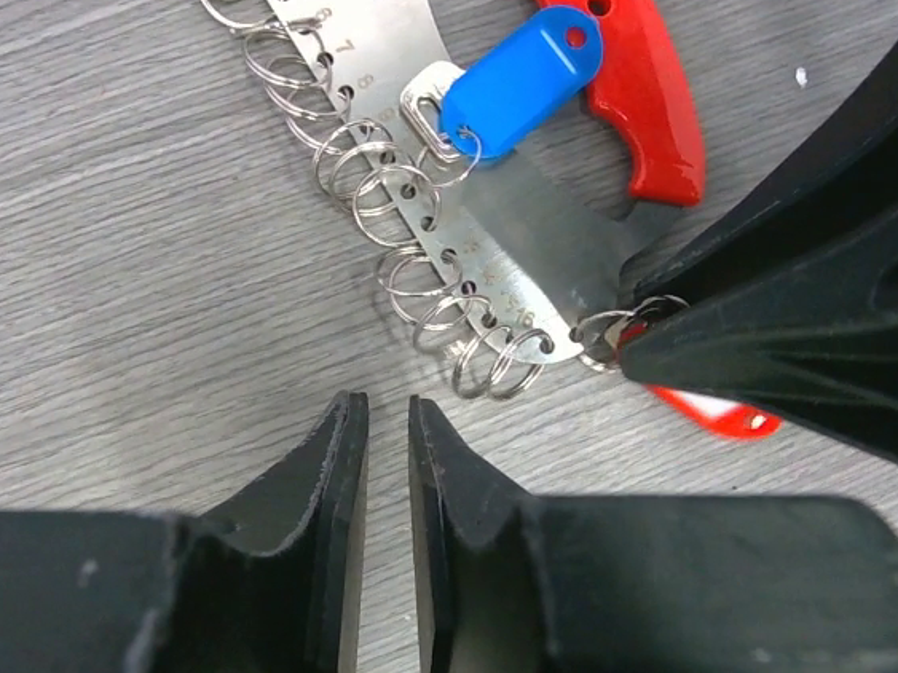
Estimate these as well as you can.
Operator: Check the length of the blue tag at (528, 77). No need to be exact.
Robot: 2 inches.
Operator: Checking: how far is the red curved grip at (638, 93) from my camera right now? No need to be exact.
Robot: 6 inches.
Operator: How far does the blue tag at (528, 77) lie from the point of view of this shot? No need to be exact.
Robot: 6 inches.
